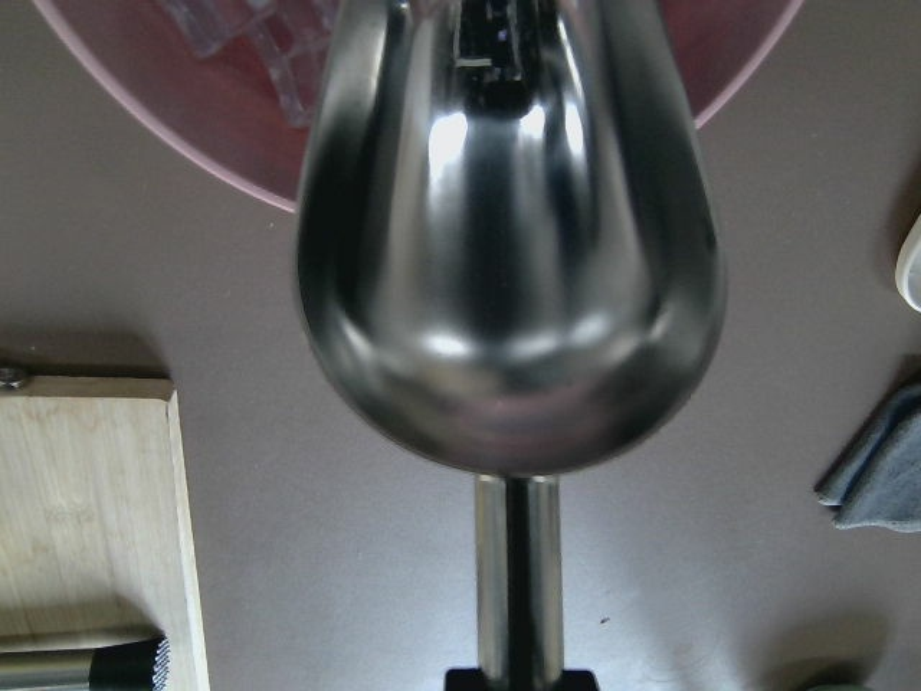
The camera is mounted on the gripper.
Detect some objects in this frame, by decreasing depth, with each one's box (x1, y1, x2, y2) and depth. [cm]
1. gray cloth: [816, 383, 921, 533]; 41.8 cm
2. wooden tray: [0, 377, 209, 691]; 33.5 cm
3. pink bowl: [35, 0, 803, 210]; 18.4 cm

